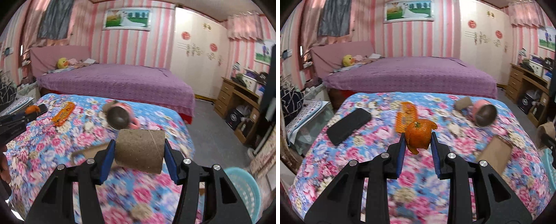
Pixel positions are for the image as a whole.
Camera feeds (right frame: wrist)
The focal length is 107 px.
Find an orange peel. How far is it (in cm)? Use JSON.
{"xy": [418, 139], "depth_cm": 10.1}
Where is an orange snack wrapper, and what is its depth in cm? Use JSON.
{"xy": [405, 116], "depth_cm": 31.5}
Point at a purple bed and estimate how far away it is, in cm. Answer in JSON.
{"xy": [411, 77], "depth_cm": 91.6}
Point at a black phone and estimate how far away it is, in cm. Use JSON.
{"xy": [349, 126], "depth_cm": 25.8}
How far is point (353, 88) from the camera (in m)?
0.990
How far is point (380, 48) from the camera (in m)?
2.472
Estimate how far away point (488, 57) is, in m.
1.844
